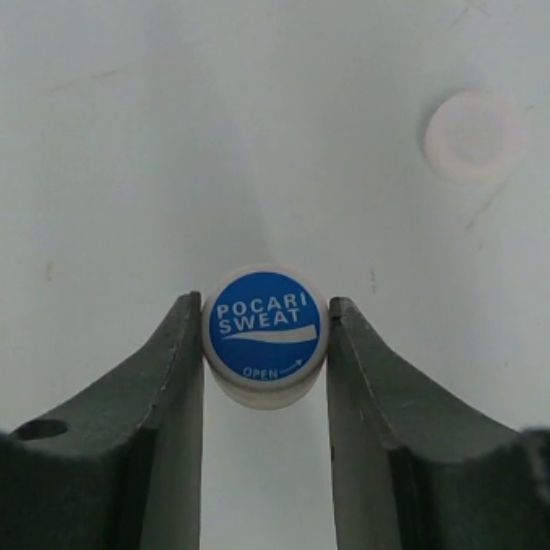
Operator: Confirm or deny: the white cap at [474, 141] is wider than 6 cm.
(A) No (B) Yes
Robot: A
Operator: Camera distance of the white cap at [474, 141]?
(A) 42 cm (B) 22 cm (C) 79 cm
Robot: B
